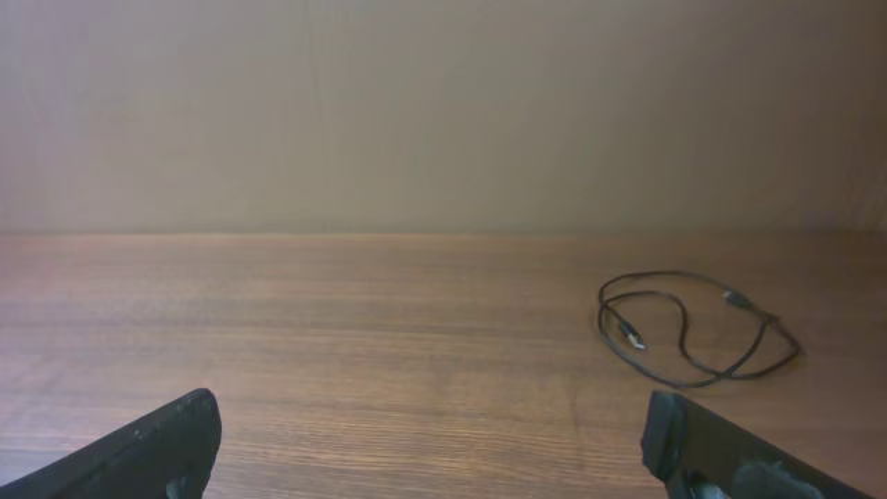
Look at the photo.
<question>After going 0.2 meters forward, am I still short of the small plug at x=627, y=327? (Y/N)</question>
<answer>Y</answer>
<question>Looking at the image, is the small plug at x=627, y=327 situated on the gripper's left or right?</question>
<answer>right</answer>
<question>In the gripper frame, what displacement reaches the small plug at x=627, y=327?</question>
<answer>right by 0.173 meters; down by 0.170 meters; forward by 0.279 meters</answer>
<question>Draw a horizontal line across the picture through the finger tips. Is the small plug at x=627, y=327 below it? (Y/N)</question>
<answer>N</answer>
